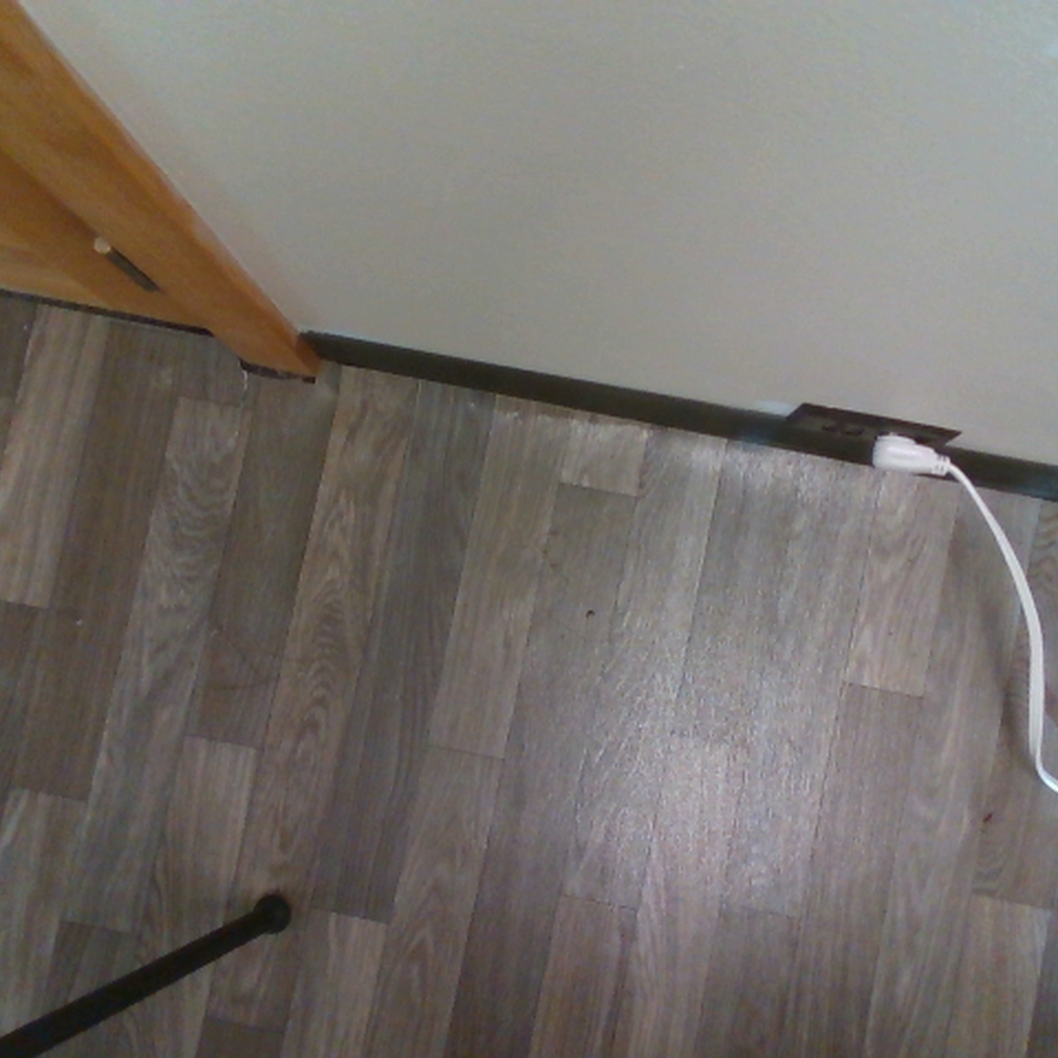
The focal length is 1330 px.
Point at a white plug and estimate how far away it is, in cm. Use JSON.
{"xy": [900, 452], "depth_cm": 122.0}
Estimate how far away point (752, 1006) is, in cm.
128.1
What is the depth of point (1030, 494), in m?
1.31
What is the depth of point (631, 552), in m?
1.30
